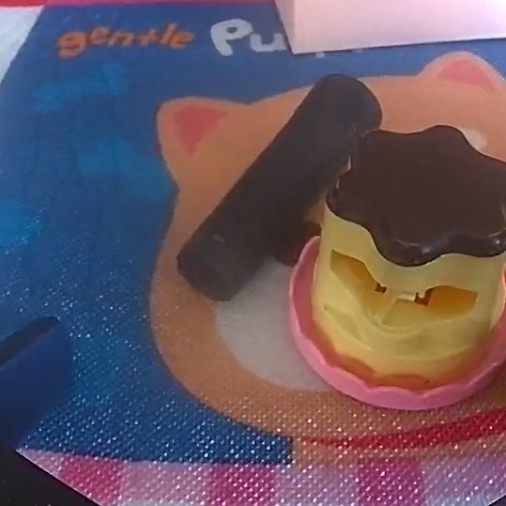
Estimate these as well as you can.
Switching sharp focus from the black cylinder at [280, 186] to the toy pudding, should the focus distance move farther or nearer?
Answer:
nearer
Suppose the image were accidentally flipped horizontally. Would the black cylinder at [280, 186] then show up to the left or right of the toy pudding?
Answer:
right
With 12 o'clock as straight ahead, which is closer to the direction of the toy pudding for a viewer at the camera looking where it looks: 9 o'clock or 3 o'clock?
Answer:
3 o'clock
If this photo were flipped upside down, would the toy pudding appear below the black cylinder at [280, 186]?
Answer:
no
